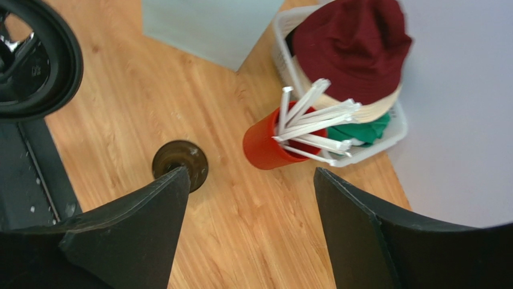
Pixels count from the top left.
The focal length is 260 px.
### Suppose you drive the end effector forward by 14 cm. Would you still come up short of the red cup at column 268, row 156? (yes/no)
Yes

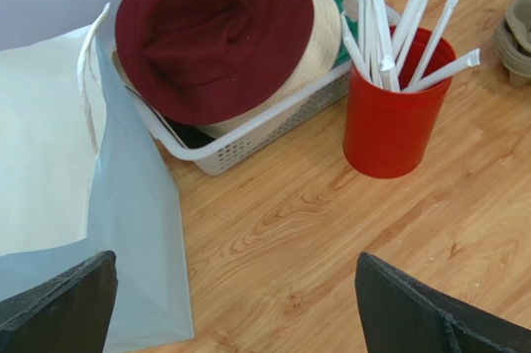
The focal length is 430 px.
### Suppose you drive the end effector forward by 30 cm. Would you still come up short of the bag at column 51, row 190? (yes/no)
No

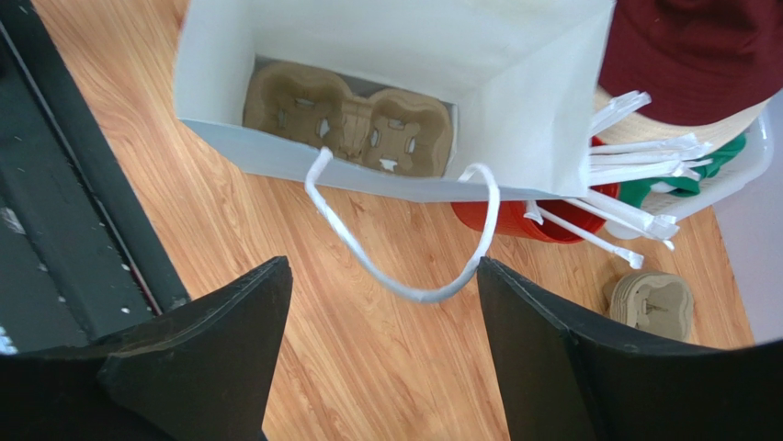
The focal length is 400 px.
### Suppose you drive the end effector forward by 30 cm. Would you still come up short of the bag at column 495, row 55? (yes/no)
No

